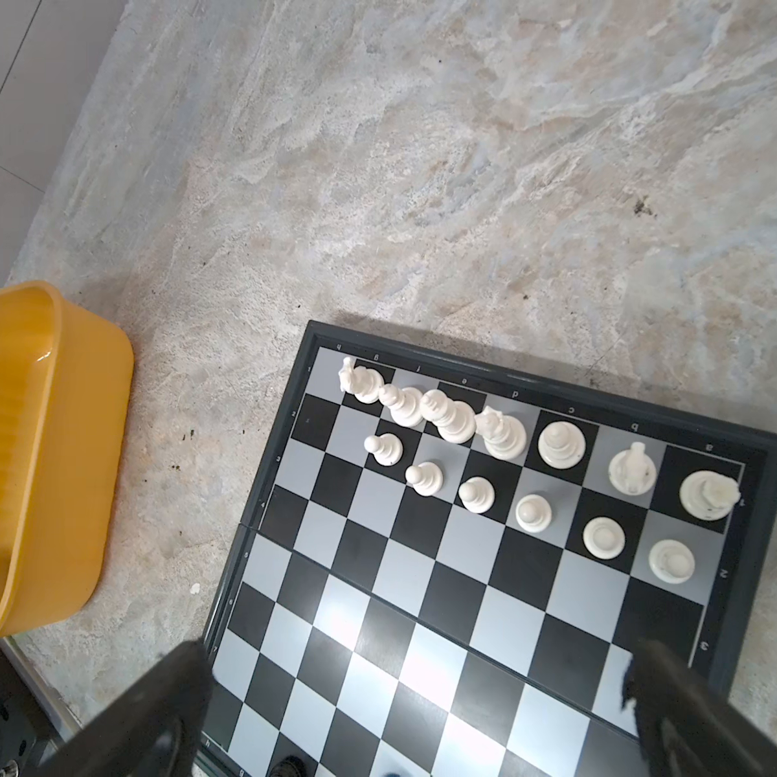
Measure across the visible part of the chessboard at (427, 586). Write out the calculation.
Real size: about 25.2 cm
Opposite edges: (234, 539), (735, 662)
Size in pixels = sqrt((735 - 234)^2 + (662 - 539)^2) = 516 px
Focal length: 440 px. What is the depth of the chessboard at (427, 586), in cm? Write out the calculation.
Depth = focal length * real size / size in pixels = 440 * 25.2 / 516 = 21.5 cm
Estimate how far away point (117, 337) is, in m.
0.35
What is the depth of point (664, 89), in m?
0.24
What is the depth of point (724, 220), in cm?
21.4
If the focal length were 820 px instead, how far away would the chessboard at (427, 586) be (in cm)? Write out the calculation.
Depth = focal length * real size / size in pixels = 820 * 25.2 / 516 = 40.0 cm
